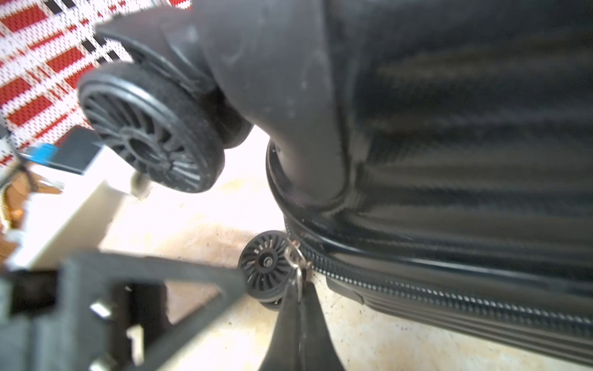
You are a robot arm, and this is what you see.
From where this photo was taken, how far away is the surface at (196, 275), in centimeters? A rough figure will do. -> 12 centimeters
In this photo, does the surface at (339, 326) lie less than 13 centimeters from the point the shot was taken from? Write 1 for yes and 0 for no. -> 0
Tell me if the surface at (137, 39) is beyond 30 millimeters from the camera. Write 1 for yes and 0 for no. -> 1
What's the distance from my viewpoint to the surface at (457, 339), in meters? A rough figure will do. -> 0.15 meters
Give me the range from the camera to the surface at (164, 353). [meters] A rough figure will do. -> 0.10 meters
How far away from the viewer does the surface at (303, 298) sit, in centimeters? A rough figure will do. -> 8 centimeters
